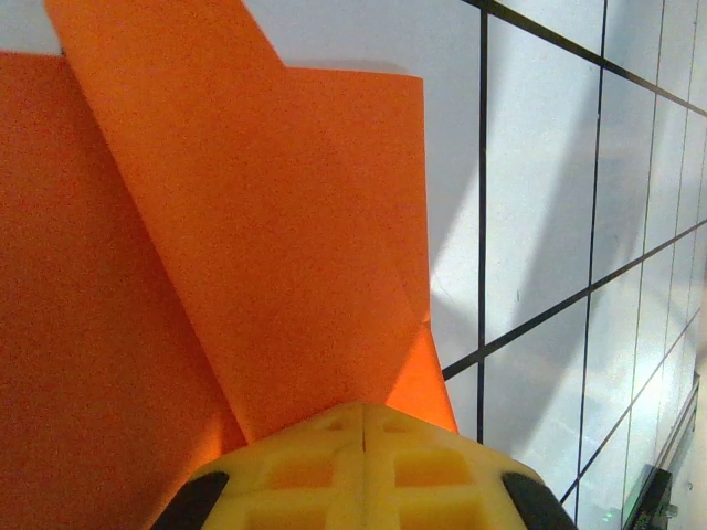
Seen from the camera, the paper at (221,265) lies at a depth of 0.067 m.
Seen from the camera, the spot at (441,65) lies at a depth of 0.107 m.
Seen from the camera, the spot at (212,91) lies at a depth of 0.063 m.
Seen from the camera, the spot at (643,85) lies at a depth of 0.233 m.
Seen from the camera, the spot at (231,175) lies at a depth of 0.066 m.
Seen from the camera, the spot at (569,72) lies at a depth of 0.161 m.
Judging by eye, the spot at (636,160) is 0.238 m from the camera.
